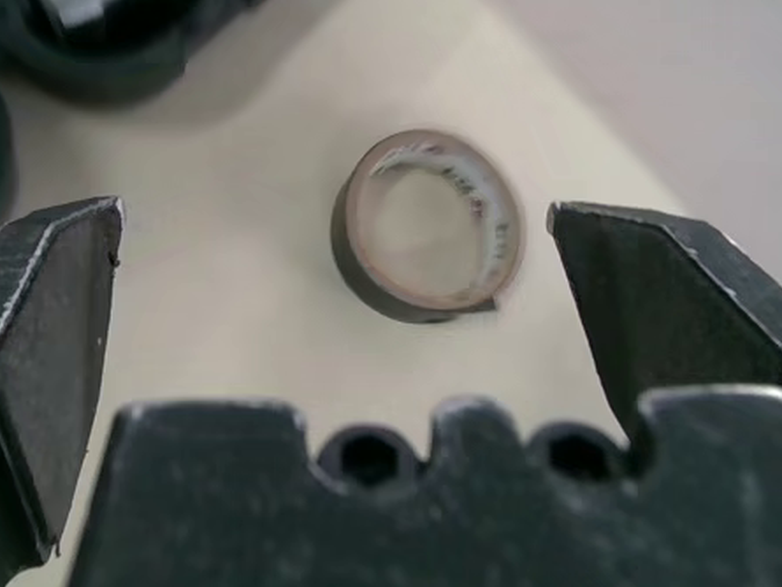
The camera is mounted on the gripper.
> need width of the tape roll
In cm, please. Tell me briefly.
roughly 5.0 centimeters
